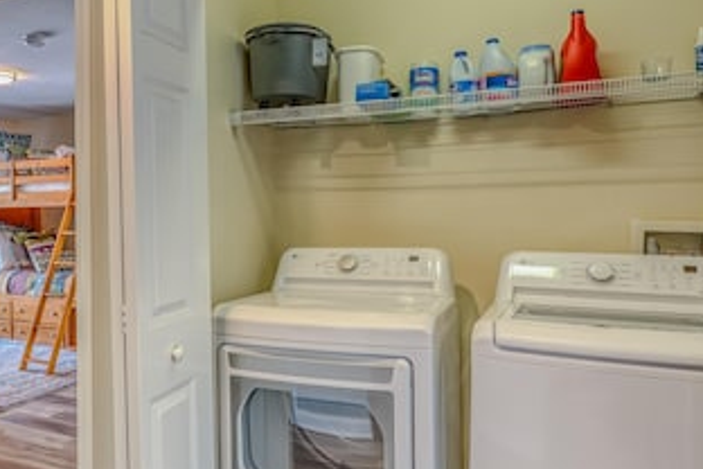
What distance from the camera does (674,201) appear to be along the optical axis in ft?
7.20

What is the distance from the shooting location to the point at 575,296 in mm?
2007

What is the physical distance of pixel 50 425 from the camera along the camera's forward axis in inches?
136

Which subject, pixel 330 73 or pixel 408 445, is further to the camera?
pixel 330 73

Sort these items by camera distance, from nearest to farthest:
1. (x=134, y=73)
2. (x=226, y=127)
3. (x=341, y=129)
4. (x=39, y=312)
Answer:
(x=134, y=73), (x=226, y=127), (x=341, y=129), (x=39, y=312)

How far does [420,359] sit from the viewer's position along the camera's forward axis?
5.47ft

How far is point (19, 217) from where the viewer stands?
6.61 m

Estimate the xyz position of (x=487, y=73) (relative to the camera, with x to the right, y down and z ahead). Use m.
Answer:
(0.44, -0.55, 2.14)

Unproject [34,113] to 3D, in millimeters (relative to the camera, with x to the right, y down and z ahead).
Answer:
(-3648, -1385, 6427)

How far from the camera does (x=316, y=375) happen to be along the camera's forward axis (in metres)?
1.76

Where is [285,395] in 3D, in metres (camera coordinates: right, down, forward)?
(-0.22, 0.51, 1.91)

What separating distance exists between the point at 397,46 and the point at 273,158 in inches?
26.8

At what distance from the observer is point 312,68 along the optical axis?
7.14 feet

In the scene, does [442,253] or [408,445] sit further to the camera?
[442,253]

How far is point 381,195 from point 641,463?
1322 millimetres

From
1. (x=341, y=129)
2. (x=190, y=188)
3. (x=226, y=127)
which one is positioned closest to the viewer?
(x=190, y=188)

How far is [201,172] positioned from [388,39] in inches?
45.9

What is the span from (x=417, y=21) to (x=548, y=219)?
920 millimetres

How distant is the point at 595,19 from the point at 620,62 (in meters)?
0.18

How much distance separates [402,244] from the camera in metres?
2.47

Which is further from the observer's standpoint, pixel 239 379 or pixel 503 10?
pixel 503 10

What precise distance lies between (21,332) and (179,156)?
185 inches

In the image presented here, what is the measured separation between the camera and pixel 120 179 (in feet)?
4.28
